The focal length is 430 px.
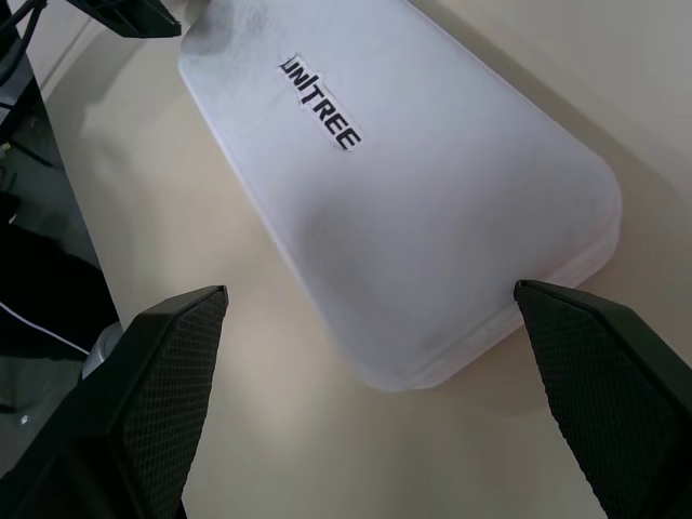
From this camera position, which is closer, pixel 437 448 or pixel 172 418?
pixel 172 418

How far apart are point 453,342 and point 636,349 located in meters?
0.042

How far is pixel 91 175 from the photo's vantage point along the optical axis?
27.0 cm

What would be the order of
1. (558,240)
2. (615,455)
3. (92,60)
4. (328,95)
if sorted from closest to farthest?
(615,455)
(558,240)
(328,95)
(92,60)

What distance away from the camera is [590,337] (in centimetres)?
7.2

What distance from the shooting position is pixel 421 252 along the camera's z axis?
0.105 m

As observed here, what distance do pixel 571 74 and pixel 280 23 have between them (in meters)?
0.101

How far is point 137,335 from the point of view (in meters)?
0.068

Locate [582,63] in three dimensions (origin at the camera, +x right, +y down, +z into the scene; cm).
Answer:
(7.3, -5.9, 12.6)

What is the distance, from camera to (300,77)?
0.144 m

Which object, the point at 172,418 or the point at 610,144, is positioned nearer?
the point at 172,418

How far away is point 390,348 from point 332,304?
0.020m

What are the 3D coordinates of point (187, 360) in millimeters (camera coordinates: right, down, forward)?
(-27, 18, 76)

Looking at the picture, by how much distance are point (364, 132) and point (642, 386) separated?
0.092m

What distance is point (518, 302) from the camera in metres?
0.093

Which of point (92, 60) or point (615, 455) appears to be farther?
point (92, 60)

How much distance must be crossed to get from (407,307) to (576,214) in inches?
1.78

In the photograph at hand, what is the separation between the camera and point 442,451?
11.1cm

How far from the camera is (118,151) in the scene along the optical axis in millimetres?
260

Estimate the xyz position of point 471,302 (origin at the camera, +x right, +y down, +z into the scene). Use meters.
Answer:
(0.031, 0.010, 0.099)

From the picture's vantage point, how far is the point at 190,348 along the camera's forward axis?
7.7 cm

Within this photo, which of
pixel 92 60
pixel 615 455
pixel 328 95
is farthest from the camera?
pixel 92 60

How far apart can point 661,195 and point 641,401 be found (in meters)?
0.067
